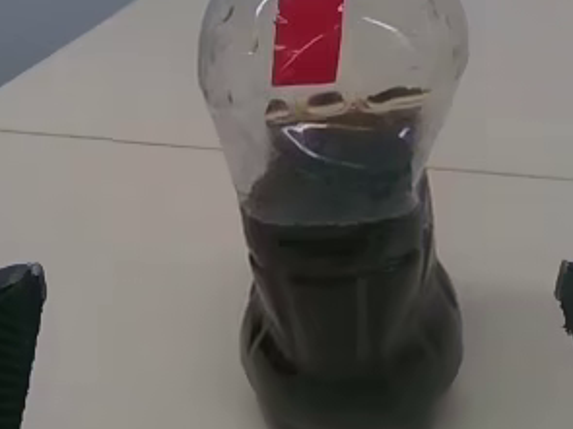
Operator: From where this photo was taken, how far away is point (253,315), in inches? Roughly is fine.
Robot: It's roughly 8 inches from the lens.
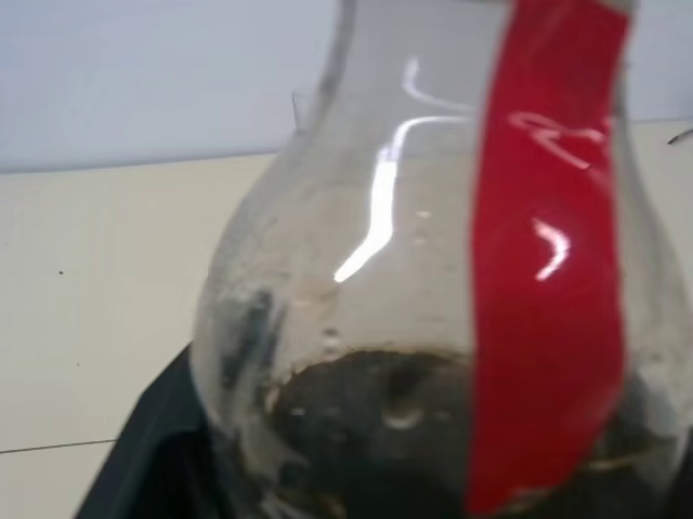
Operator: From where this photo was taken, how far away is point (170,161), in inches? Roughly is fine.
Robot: It's roughly 19 inches from the lens.
